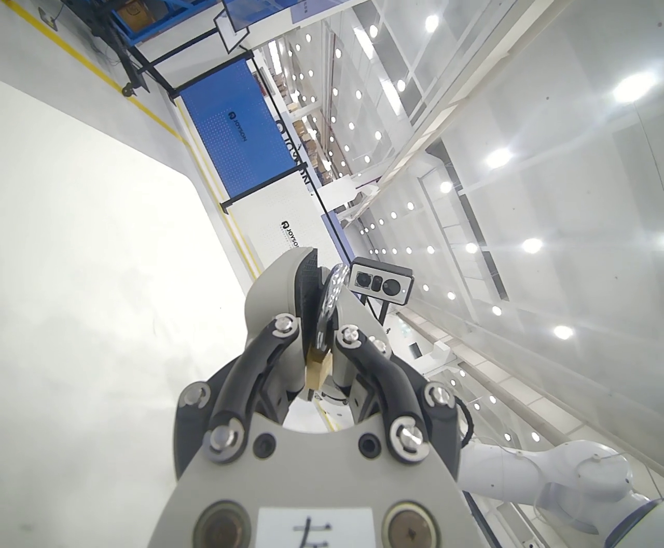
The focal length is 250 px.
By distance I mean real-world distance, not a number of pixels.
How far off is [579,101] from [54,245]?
4.518 meters

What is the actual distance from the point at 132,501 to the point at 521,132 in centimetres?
492.9

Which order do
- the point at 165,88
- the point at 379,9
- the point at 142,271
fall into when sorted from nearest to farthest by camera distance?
the point at 142,271 < the point at 165,88 < the point at 379,9

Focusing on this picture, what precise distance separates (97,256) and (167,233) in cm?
16.6

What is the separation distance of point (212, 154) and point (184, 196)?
309.1cm

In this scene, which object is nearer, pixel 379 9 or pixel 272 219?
pixel 272 219

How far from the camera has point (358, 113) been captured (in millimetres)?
6148

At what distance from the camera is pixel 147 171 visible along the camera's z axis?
1.411 feet

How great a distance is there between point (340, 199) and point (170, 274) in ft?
20.882

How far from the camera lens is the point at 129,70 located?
1.822 meters

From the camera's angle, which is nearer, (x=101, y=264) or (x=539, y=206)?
(x=101, y=264)

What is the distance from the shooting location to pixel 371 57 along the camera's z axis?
15.979 feet

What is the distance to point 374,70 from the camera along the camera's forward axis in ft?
16.227

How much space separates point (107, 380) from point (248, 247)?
3.143 metres

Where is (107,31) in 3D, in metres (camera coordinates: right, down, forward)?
(-1.582, -1.781, 1.580)

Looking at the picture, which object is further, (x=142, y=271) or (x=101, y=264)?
(x=142, y=271)

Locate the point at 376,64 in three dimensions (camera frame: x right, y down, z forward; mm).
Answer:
(1108, -4323, 4902)

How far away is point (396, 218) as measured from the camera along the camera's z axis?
728.9 cm

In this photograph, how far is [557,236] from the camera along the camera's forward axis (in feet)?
11.717

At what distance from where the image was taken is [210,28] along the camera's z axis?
2.378 m

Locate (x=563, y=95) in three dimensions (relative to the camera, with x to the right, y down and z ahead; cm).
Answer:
(293.8, -218.4, 270.3)

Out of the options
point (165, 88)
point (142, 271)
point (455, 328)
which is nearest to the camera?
point (142, 271)

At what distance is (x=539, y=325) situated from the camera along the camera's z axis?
14.801ft
